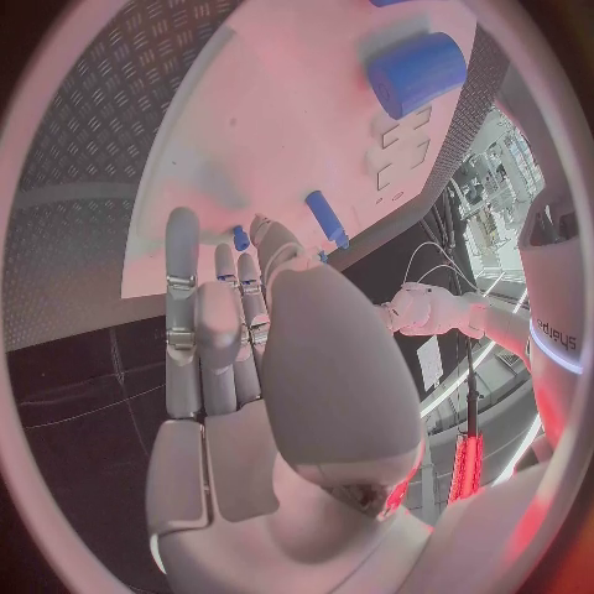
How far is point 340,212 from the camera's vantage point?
8.64 inches

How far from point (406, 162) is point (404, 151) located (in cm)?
1.9

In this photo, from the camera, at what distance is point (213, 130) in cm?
6.5

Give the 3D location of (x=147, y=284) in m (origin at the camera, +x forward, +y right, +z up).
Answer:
(0.145, -0.159, 0.011)

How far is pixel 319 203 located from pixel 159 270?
167 millimetres

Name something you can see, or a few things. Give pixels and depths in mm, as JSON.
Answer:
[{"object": "small blue peg", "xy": [241, 236], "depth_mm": 132}]

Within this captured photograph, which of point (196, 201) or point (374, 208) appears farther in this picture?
point (374, 208)

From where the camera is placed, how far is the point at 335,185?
15.7 centimetres

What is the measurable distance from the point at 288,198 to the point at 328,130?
0.210ft

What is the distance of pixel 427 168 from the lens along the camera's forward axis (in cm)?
19.2

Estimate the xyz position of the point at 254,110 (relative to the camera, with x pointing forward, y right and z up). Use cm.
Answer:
(6.6, -1.9, 7.8)

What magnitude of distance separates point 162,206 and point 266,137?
0.076m

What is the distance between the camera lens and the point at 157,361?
1.877 ft

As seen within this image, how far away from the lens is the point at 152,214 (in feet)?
0.281

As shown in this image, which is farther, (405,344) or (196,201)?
(405,344)

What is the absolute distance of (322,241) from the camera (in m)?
0.297

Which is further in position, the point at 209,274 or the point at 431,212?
the point at 431,212

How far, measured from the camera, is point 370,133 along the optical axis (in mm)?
105
